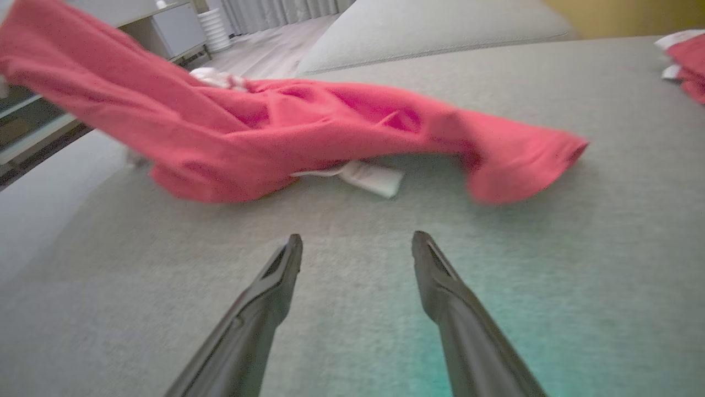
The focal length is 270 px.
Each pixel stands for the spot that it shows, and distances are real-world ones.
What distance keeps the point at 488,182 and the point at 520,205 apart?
24 millimetres

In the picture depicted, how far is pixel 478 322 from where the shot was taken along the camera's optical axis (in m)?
0.068

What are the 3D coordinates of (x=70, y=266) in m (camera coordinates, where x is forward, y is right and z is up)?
(0.190, -0.207, -0.034)

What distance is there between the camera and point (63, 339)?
0.505 feet

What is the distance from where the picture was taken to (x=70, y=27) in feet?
0.529

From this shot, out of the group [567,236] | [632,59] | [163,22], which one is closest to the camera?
[567,236]

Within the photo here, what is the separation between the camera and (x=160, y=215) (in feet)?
0.648

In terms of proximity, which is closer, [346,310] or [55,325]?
[346,310]

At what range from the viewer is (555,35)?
0.436 m

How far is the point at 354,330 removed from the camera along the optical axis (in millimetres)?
119

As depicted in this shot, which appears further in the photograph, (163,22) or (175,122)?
(163,22)

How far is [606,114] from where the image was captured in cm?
17.1

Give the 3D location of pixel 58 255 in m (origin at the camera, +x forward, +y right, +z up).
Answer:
(0.201, -0.230, -0.028)

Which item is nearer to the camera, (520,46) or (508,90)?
(508,90)

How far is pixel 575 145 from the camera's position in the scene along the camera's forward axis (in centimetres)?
13.5

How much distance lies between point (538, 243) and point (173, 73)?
0.252 metres

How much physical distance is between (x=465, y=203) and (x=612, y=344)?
8.2 cm

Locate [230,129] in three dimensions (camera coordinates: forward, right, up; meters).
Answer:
(0.191, -0.087, 0.064)

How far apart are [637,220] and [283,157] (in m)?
0.184

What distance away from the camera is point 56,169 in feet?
1.080

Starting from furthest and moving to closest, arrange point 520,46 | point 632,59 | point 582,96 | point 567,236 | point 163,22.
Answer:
point 163,22, point 520,46, point 632,59, point 582,96, point 567,236

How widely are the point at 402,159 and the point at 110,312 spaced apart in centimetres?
20.1

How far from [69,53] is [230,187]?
0.137 metres
